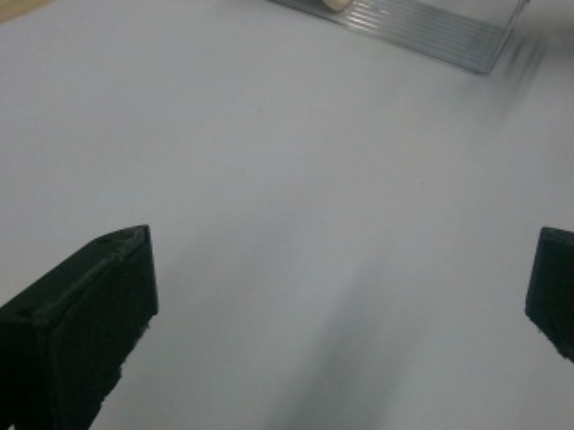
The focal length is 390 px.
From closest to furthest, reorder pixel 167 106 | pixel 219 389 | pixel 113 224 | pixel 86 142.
pixel 219 389 < pixel 113 224 < pixel 86 142 < pixel 167 106

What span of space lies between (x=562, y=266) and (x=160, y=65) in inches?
12.48

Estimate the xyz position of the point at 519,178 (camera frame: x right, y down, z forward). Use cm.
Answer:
(16.0, -2.5, 25.8)

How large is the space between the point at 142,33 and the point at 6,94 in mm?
119

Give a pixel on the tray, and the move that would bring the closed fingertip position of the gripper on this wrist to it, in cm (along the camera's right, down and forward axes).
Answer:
(427, 27), offset (12.1, -18.9, 25.6)

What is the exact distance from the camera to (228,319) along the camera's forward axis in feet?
0.65

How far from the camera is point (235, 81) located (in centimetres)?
31.0

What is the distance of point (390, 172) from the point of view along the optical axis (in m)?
0.26

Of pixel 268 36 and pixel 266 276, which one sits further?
pixel 268 36

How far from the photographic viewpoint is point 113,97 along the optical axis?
0.29 meters

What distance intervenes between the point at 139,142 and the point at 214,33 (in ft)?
0.48

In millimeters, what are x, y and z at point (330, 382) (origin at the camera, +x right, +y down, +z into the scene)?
(21, 78, 180)

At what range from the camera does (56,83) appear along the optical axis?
0.986 feet

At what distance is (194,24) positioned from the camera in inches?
14.05

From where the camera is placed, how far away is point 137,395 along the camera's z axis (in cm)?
17.6

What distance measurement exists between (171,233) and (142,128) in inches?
3.69

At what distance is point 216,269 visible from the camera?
213 millimetres

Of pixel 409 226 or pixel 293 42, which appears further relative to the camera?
pixel 293 42
